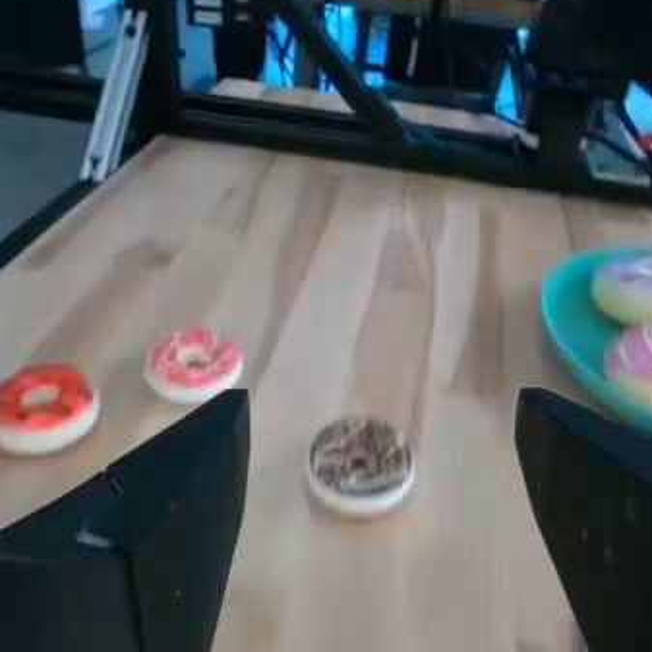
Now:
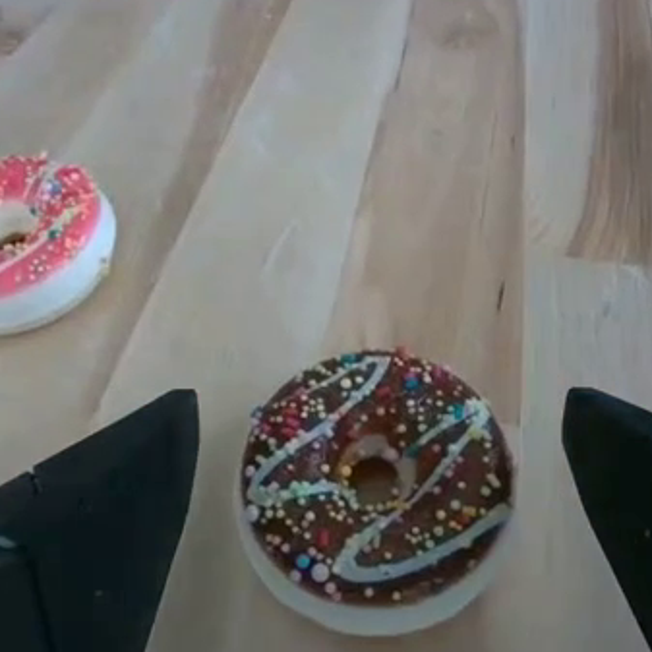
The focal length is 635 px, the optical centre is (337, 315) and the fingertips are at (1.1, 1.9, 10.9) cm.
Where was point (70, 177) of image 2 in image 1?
[224, 339]
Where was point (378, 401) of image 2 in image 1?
[363, 434]
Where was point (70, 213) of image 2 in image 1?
[227, 355]
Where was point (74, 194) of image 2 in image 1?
[227, 347]
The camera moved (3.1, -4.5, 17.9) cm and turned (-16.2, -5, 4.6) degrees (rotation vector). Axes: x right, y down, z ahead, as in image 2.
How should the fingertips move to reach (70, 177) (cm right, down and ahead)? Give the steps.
Match in image 1: (224, 339)
Lens distortion: small
Without the rotation = (224, 339) rotated by (16.2, 5, -4.6) degrees = (273, 164)
Shift in x = 273 - 70 = 203 px
Pixels from centre = 273 - 337 = -64 px
Depth = (focal length * move right - pixels from centre * move ahead) / shift = (635 * 3.1 - (-64) * 17.9) / 203 = (1968.5 - (-1145.6)) / 203 = 3114.1 / 203 = 15.3 cm
Right of the camera = (x - centre x) * depth / focal length = (70 - 337) * 15.3 / 635 = -6.4 cm
Down from the camera = (y - centre y) * depth / focal length = (177 - 315) * 15.3 / 635 = -3.3 cm
From the fingertips = (right, down, depth) - fingertips = (-6.4, -3.3, 15.3) - (1.1, 1.9, 10.9) = (-7.5, -5.2, 4.4) cm
Between the fingers? no
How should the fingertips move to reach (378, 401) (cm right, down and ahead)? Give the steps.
Match in image 1: (363, 434)
Lens distortion: small
Without the rotation = (363, 434) rotated by (16.2, 5, -4.6) degrees = (421, 248)
Shift in y = 248 - 401 = -153 px
Pixels from centre = 248 - 315 = -67 px
Depth = (focal length * move down - pixels from centre * move ahead) / shift = (635 * (-4.5) - (-67) * 17.9) / (-153) = (-2857.5 - (-1199.3)) / (-153) = -1658.2 / (-153) = 10.8 cm
Right of the camera = (x - centre x) * depth / focal length = (378 - 337) * 10.8 / 635 = 0.7 cm
Down from the camera = (y - centre y) * depth / focal length = (401 - 315) * 10.8 / 635 = 1.5 cm
From the fingertips = (right, down, depth) - fingertips = (0.7, 1.5, 10.8) - (1.1, 1.9, 10.9) = (-0.4, -0.4, -0.1) cm
Between the fingers? yes
